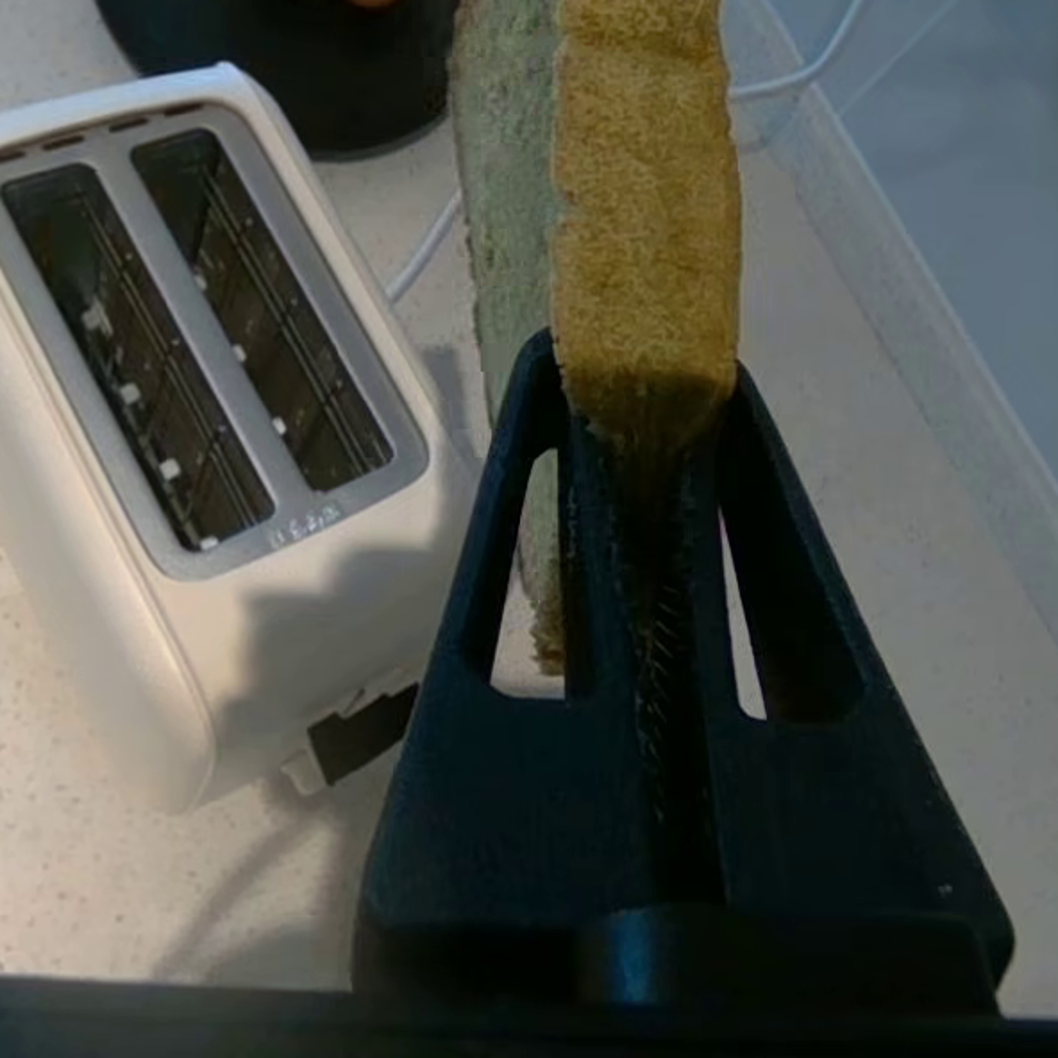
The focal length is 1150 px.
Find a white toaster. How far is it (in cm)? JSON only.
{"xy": [188, 403], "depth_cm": 34.9}
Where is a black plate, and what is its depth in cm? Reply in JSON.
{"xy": [345, 59], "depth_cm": 60.5}
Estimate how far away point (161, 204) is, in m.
0.373
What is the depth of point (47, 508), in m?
0.331
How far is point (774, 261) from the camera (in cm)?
68.3
